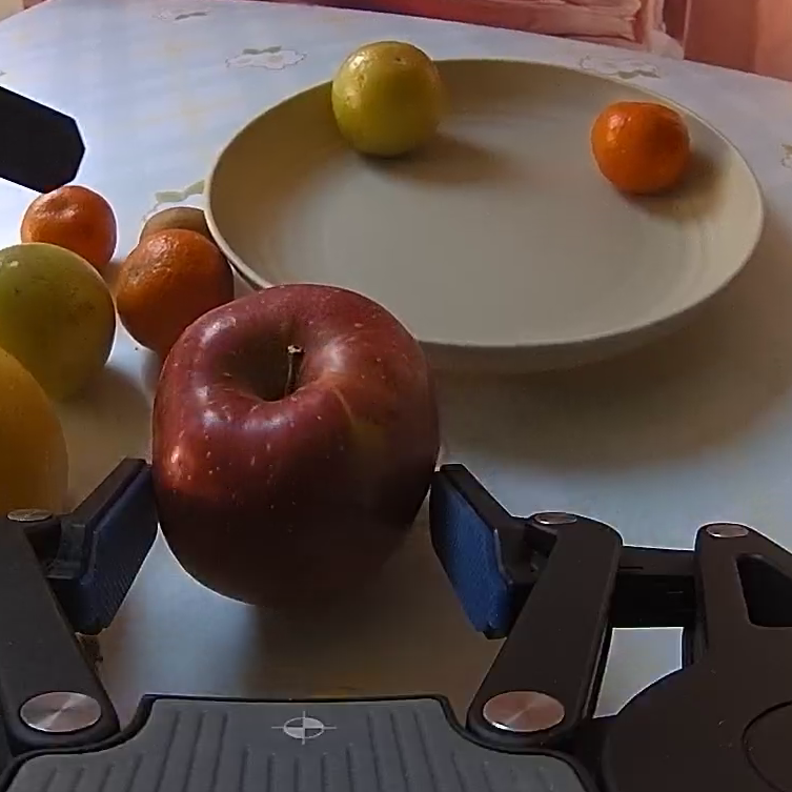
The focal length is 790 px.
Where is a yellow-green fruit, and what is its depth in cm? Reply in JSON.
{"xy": [386, 97], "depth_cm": 29.9}
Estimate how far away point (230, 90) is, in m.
0.410
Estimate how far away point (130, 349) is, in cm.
25.1
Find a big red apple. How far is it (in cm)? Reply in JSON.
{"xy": [295, 437], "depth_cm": 11.6}
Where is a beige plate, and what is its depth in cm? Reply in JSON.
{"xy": [489, 247], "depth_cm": 26.6}
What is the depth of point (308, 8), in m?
0.517
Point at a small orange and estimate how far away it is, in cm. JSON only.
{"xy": [638, 147], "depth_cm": 26.6}
